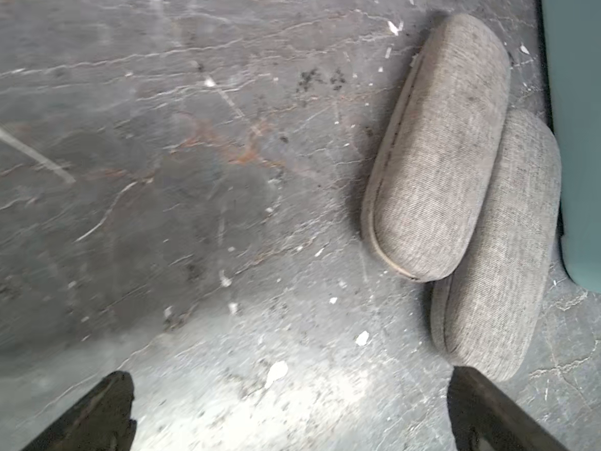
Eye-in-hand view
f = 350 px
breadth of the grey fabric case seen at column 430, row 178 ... 6.3 centimeters
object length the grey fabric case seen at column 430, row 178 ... 15.4 centimeters
